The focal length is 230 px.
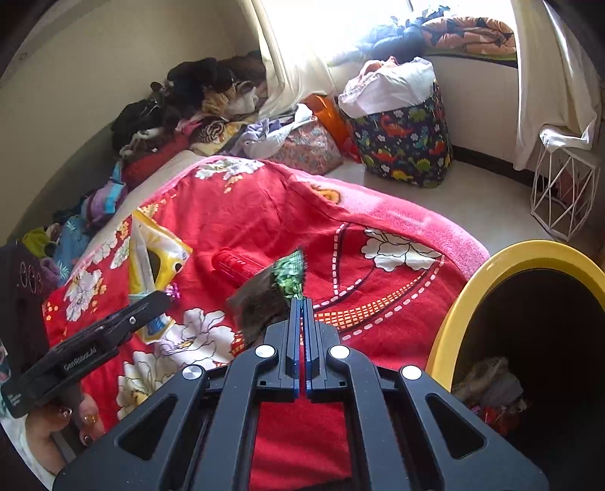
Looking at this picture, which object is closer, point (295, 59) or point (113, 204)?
point (113, 204)

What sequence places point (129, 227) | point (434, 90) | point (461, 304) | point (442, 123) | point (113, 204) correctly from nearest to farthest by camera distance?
point (461, 304), point (129, 227), point (434, 90), point (442, 123), point (113, 204)

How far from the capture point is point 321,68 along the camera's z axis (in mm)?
1236

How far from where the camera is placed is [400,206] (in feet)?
0.90

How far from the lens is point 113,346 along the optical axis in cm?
10.0

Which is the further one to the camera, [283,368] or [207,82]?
[207,82]

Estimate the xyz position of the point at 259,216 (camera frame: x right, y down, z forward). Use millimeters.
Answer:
(-58, -44, 318)

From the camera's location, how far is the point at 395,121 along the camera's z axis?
83.2 cm

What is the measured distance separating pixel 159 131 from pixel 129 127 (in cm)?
27.5

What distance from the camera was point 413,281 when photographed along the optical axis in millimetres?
191

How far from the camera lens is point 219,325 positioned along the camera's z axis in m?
0.22

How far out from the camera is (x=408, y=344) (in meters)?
0.16

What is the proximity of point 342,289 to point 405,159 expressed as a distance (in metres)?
0.99

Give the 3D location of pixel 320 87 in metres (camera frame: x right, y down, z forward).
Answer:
(0.134, -1.128, 1.344)

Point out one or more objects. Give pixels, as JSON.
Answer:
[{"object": "yellow-rimmed bin", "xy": [503, 261]}]

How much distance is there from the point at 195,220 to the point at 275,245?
187 mm

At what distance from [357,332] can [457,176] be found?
4.075 ft

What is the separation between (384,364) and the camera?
156 millimetres
